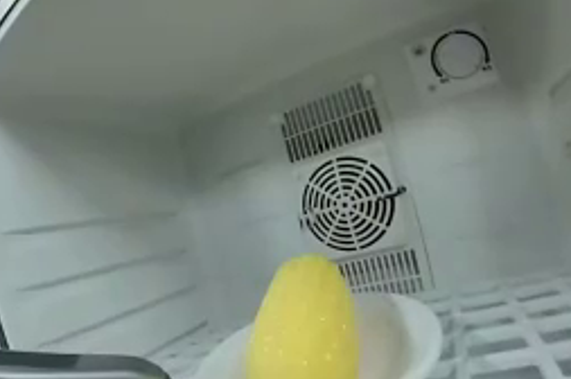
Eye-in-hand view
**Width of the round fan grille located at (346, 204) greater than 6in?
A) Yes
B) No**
B) No

